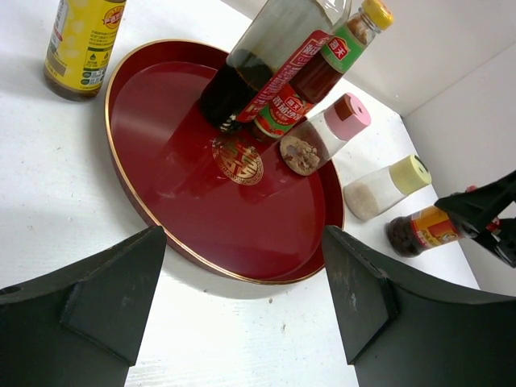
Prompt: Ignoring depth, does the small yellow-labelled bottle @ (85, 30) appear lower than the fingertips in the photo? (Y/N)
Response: N

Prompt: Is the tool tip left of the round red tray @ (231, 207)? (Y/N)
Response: N

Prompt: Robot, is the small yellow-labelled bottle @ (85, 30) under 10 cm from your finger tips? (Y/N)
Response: N

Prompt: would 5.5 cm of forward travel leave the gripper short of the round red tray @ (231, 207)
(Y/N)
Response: Y

